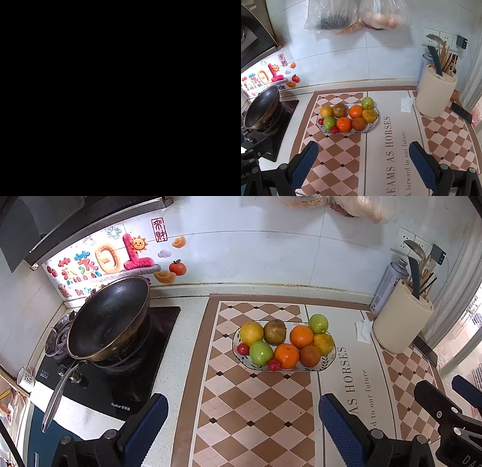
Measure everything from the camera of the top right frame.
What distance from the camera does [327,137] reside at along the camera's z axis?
443 millimetres

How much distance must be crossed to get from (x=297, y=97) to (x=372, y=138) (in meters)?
0.545

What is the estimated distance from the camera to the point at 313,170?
34.2cm

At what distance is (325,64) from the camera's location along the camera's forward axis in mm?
560

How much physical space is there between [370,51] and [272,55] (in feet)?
1.835

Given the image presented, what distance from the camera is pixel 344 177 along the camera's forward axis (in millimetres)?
321

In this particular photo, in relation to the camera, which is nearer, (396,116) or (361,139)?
(361,139)

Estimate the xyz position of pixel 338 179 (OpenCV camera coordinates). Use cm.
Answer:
(-8.4, 27.7, 31.7)

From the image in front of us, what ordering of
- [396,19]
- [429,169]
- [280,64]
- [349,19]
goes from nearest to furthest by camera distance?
[429,169]
[396,19]
[349,19]
[280,64]

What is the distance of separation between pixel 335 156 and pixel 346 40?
48.7cm

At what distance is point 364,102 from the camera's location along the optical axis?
471 mm

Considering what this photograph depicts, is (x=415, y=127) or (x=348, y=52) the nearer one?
(x=415, y=127)

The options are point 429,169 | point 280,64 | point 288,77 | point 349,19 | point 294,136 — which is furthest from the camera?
point 288,77

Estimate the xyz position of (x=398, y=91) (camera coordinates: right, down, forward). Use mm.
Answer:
(201, -39, 598)

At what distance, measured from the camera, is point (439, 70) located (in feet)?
1.132

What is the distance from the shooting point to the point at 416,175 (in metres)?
0.292

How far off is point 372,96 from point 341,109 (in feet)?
0.628

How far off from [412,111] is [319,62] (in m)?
0.518

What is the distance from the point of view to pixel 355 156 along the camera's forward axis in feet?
1.235

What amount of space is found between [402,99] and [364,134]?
24.9 centimetres

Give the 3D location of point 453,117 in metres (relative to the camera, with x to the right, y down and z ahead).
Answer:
(0.459, 0.085, 0.429)

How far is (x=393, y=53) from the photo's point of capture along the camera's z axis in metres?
0.504

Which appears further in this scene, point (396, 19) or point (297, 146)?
point (297, 146)
